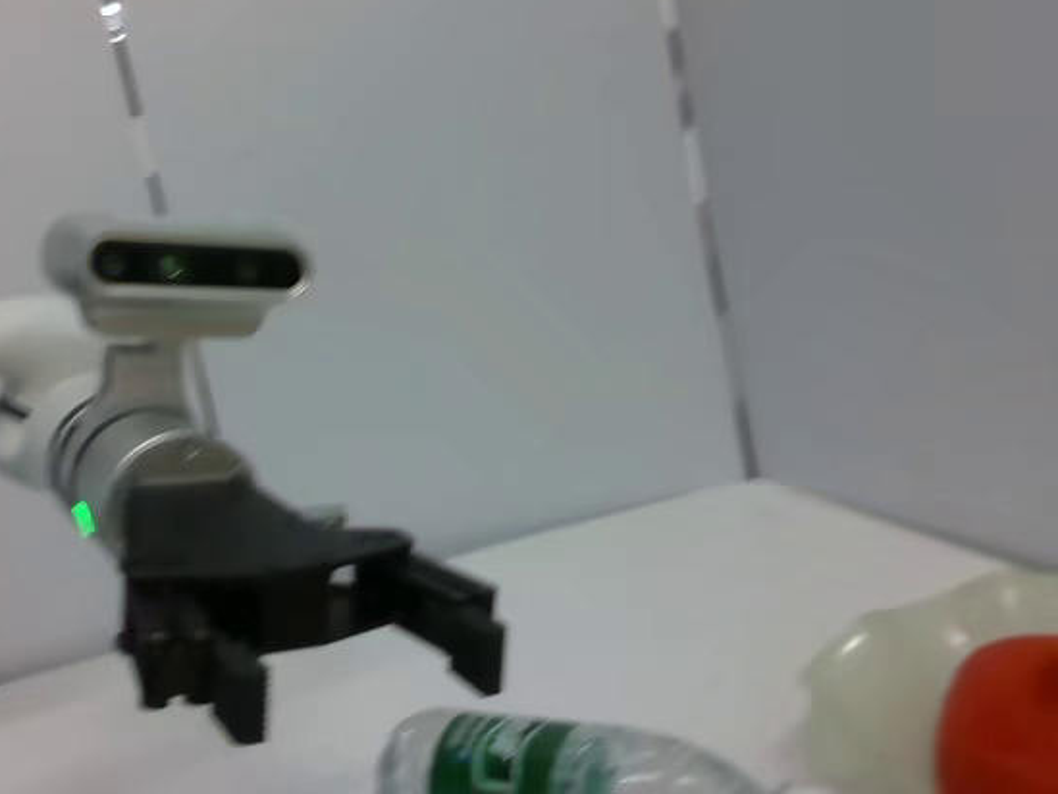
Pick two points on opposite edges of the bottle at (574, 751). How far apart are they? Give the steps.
Physical span ≈ 12.9 cm
Opposite edges: (384, 751), (706, 751)
Span in the image = 706 - 384 = 322 px
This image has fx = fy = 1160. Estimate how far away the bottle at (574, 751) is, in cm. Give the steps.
Distance from the camera = focal length * physical span / span in the image = 1160 * 12.9 / 322 = 46.5 cm
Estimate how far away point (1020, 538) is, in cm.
66.8
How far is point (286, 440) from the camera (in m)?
0.850
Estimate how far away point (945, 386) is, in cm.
69.8
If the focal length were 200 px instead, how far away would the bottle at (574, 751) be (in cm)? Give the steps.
Distance from the camera = focal length * physical span / span in the image = 200 * 12.9 / 322 = 8.0 cm
